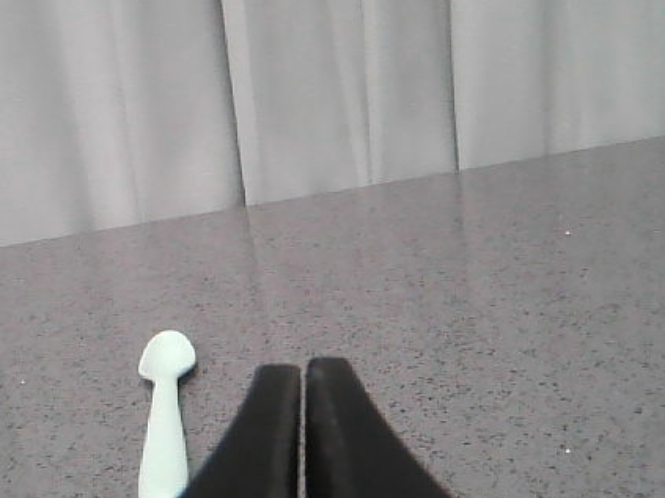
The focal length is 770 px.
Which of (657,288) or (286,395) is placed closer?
(286,395)

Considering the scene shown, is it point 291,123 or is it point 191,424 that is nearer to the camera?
point 191,424

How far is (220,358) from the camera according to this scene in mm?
467

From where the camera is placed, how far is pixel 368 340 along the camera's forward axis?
1.542ft

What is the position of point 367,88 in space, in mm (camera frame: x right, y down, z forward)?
(35, -162, 784)

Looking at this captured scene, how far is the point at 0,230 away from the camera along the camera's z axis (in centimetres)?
74.8

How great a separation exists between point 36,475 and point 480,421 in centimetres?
21.1

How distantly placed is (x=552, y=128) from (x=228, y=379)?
0.55 metres

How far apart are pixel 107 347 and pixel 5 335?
92 mm

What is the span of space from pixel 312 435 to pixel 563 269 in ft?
1.53

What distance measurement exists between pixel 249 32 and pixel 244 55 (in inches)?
0.88

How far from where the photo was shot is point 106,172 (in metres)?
0.76

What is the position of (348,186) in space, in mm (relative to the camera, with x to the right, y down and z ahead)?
(17, -66, 816)

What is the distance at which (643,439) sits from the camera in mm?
351

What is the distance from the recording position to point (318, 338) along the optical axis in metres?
0.48

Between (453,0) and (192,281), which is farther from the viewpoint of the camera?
(453,0)

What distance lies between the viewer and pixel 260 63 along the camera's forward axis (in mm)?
747

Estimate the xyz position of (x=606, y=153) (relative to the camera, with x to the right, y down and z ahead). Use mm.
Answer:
(285, -100, 828)

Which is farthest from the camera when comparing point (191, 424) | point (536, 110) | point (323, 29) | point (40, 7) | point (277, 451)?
point (536, 110)

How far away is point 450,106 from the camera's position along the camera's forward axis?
0.82 m

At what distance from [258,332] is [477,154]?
0.42 m

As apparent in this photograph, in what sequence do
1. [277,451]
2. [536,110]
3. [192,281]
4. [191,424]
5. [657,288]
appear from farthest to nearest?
[536,110] → [192,281] → [657,288] → [191,424] → [277,451]

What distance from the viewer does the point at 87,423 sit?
1.354ft
